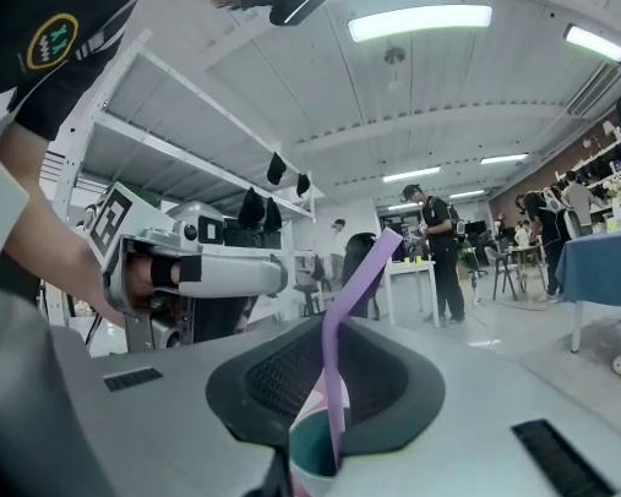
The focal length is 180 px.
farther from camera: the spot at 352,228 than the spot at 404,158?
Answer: yes
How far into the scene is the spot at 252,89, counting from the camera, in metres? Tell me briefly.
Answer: The spot at 252,89 sits about 1.70 metres away.
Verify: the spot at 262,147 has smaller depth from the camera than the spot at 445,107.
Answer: yes
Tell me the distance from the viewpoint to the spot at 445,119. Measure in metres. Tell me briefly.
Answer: Roughly 1.86 metres.
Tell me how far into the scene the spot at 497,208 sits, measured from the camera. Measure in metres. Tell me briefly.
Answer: 3.84 metres from the camera.
